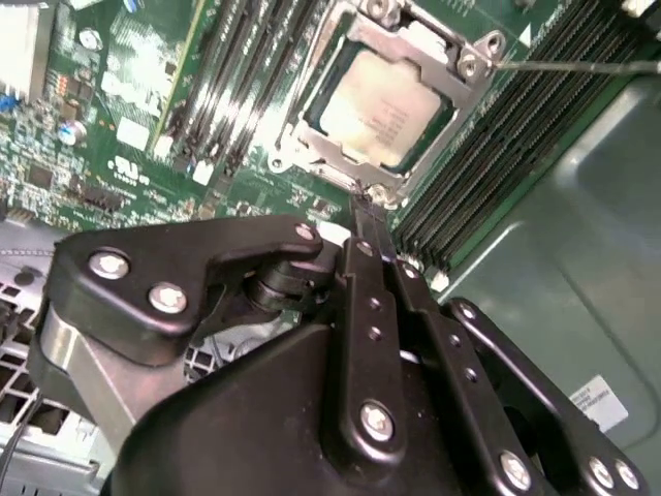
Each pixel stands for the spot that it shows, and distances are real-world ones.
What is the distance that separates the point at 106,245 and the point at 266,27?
12.7 cm

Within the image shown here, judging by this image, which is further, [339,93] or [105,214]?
[105,214]

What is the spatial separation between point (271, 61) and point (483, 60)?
0.090 meters

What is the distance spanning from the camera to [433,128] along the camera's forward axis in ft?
0.625

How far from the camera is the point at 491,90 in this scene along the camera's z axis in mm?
181

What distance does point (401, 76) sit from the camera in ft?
0.562

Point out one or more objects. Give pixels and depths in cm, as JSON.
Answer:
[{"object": "thin locking lever", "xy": [578, 67], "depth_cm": 17.4}, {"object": "silvery cpu cover", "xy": [413, 47], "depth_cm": 16.5}]

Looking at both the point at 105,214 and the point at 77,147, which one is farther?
the point at 105,214

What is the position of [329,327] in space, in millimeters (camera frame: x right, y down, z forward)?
(0, 19, 93)

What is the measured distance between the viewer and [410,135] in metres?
0.185

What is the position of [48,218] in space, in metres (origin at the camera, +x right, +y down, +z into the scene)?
(-0.153, -0.014, 0.220)

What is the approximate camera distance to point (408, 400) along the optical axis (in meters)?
0.083

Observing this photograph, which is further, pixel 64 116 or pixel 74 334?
pixel 64 116

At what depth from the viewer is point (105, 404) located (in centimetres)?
6.8

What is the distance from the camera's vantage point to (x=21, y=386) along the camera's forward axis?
0.215 metres

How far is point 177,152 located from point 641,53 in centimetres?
20.4

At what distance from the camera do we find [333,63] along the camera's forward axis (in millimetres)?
172

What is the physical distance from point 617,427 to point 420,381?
8.5 centimetres
